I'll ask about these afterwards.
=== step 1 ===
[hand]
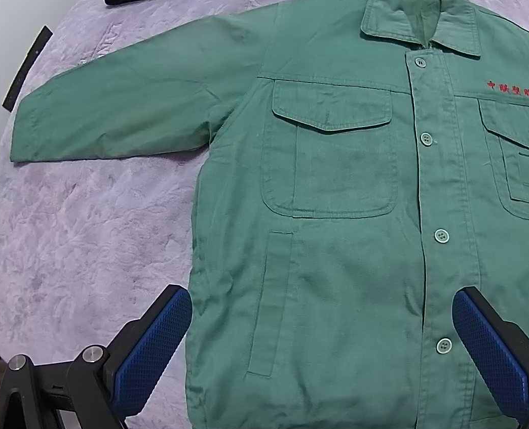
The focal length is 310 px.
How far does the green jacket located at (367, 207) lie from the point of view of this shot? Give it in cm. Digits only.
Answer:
25.4
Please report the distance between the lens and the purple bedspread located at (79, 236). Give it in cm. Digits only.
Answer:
30.4
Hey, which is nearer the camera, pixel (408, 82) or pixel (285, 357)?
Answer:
pixel (285, 357)
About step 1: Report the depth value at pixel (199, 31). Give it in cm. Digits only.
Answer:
34.7
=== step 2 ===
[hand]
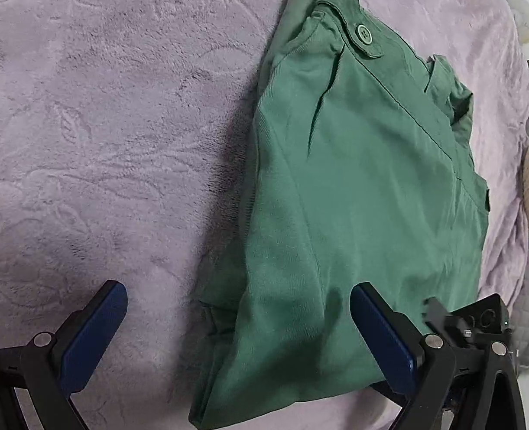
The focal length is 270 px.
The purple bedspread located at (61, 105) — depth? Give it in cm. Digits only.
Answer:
8.0
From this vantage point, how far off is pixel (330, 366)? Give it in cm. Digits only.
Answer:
12.4
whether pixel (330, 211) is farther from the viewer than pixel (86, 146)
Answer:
Yep
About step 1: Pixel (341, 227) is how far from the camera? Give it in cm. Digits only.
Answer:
25.0
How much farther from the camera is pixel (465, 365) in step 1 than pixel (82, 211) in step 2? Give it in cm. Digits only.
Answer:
9.0
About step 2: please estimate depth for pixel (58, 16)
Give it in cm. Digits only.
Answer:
6.8
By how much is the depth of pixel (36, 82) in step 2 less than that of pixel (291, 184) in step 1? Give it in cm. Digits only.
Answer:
19.8
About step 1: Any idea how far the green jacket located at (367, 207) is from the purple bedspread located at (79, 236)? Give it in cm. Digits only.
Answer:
29.9
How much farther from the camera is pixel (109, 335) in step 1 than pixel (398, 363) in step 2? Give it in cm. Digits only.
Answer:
19.1
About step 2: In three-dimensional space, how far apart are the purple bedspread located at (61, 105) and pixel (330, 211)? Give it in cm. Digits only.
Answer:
14.1
